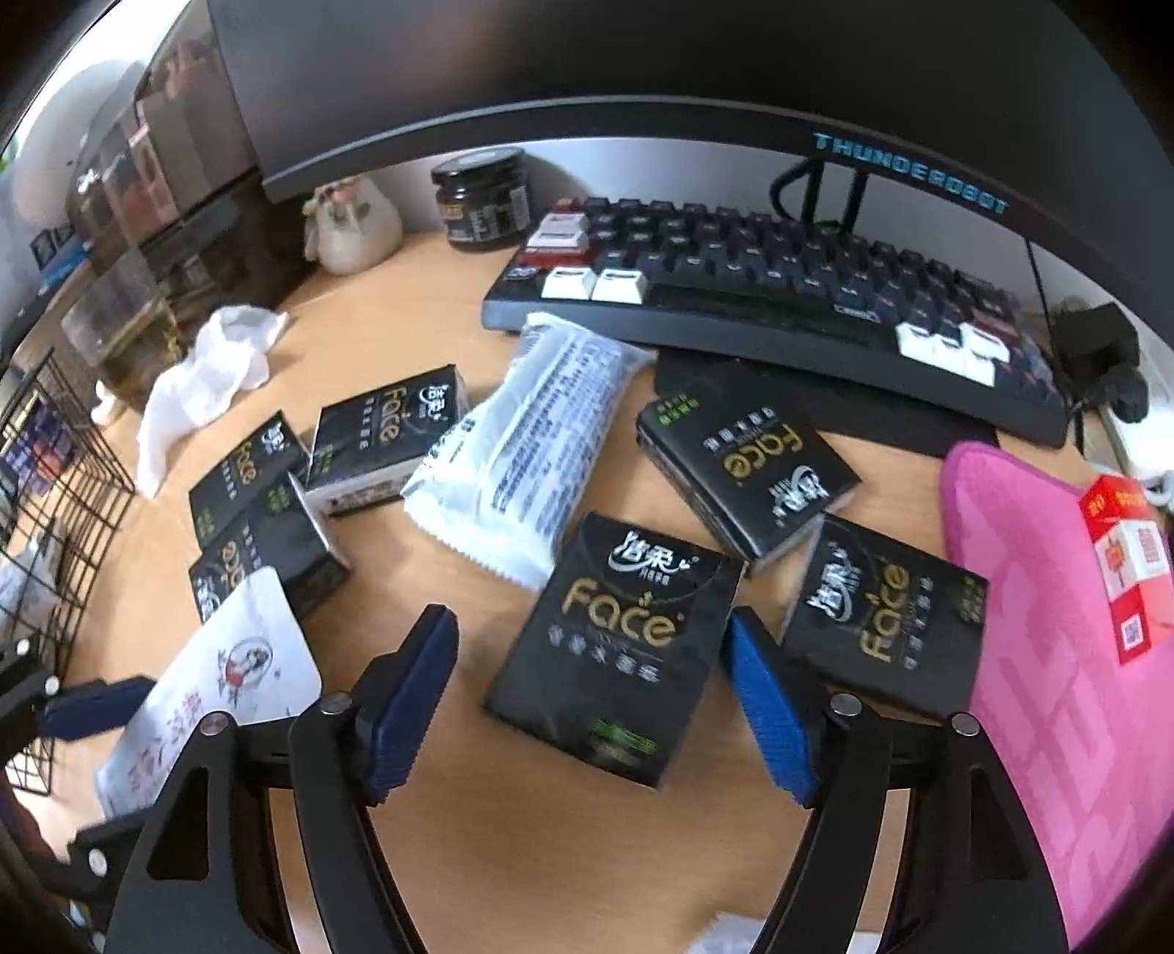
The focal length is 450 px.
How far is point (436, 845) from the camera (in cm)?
9.3
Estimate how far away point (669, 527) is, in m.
0.144
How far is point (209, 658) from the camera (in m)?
0.094
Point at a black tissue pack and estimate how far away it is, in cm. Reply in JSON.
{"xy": [609, 664], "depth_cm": 10.2}
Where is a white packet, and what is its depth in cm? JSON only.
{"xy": [499, 485], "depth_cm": 13.0}
